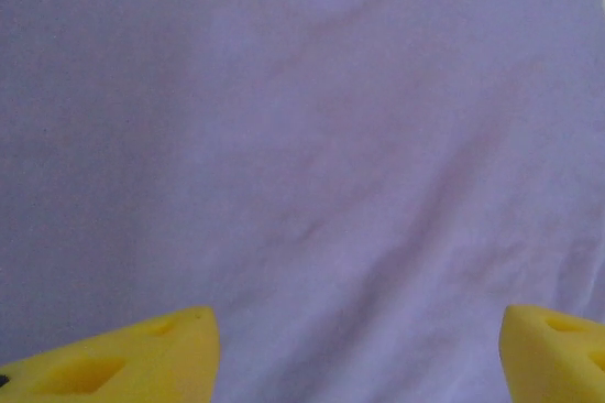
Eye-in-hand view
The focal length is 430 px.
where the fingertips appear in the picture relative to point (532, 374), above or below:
above
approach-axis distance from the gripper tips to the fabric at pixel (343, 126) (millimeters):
153
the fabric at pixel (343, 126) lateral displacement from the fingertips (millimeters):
8 left
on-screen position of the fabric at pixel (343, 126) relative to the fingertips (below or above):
above
